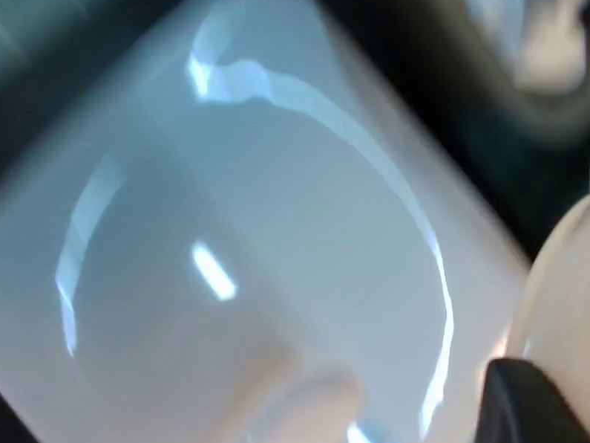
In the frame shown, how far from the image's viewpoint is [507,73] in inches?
13.15

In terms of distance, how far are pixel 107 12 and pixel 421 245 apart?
206mm

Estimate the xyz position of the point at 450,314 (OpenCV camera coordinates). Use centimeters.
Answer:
(8.6, 5.1, 37.2)

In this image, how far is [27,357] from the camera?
0.998 feet

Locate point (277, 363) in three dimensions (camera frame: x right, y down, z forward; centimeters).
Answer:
(-0.9, 7.2, 34.3)

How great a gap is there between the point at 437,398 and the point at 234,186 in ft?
0.515

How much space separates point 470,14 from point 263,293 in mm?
173

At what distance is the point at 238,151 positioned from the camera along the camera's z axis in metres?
0.354

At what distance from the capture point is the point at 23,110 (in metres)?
0.322

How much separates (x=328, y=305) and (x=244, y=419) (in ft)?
0.238

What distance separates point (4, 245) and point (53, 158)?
0.046 metres

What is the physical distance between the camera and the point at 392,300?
36.7 centimetres

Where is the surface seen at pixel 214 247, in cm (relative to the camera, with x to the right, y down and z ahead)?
(-4.1, 1.4, 34.4)

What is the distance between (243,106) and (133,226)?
3.36 inches

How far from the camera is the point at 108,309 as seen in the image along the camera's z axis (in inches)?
12.65

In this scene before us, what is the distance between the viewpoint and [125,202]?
13.07 inches

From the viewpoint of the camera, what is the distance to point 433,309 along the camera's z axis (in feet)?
1.217

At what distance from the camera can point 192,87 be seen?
346 mm
